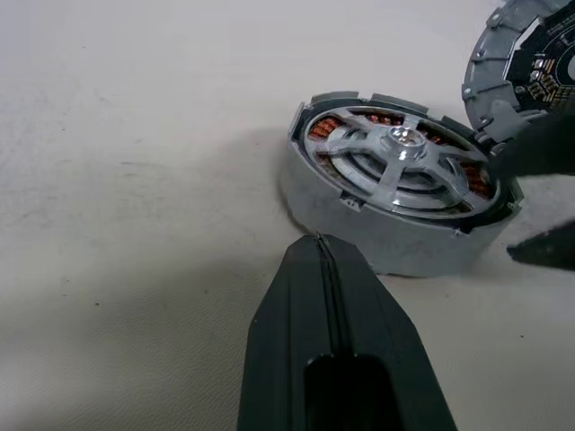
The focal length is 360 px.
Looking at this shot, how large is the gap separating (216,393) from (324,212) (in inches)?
2.49

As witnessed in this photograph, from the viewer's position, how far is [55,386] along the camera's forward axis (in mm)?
82

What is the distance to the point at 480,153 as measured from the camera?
0.480ft

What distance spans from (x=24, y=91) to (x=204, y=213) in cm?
11.7

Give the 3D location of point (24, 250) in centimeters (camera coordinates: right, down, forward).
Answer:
(-8.0, 1.0, 10.6)

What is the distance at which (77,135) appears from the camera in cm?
15.1

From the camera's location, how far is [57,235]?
0.368 ft

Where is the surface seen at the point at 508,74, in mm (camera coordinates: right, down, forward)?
(91, -59, 142)

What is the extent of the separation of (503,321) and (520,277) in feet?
0.09

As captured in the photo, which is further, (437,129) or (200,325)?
(437,129)

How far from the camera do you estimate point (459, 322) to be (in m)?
0.12

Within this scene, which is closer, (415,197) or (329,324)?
(329,324)

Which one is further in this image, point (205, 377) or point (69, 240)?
point (69, 240)

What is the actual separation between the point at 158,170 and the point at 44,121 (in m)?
0.06

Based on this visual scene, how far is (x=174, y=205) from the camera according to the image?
13.2 centimetres

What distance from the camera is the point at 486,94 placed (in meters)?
0.15

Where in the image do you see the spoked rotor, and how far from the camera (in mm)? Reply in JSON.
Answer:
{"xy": [400, 165], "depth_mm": 129}

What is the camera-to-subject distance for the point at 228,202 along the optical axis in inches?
5.43
